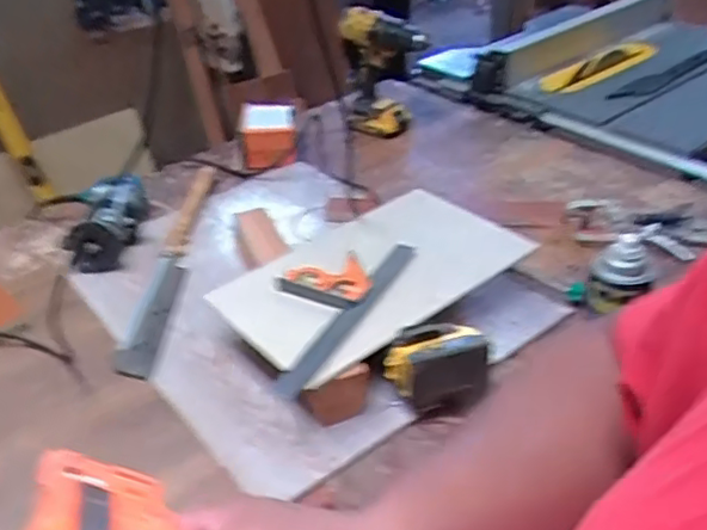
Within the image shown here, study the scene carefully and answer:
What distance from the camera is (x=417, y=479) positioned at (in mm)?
369

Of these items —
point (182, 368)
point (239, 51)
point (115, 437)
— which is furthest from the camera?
point (239, 51)

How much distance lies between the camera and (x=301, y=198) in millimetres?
1231

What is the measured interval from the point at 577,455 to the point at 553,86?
1.23 meters

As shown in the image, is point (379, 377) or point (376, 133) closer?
point (379, 377)

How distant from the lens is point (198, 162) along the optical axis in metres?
1.36

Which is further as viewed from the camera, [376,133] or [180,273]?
[376,133]

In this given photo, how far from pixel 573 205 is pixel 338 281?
0.41m

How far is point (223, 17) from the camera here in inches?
93.33

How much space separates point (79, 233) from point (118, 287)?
0.326ft

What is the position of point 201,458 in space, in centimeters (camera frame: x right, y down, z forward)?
(-16.4, 20.9, 77.4)

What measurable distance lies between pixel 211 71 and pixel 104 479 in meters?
2.25

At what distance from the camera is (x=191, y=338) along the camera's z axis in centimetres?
95.7

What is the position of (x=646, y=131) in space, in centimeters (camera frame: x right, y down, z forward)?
(51.8, -23.6, 131.5)

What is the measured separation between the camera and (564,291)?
0.95m

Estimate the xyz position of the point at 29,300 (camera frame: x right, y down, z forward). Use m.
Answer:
(-0.462, 0.050, 1.008)

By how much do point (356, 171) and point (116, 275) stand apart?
46.1 cm

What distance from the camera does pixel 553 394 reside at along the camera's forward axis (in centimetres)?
40.2

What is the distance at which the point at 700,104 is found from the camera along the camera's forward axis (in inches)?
52.89

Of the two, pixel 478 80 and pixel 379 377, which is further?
pixel 478 80

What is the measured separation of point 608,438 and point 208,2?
7.036ft

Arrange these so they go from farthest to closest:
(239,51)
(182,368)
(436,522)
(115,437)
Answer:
(239,51)
(182,368)
(115,437)
(436,522)

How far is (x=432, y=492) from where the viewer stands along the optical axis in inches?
14.34
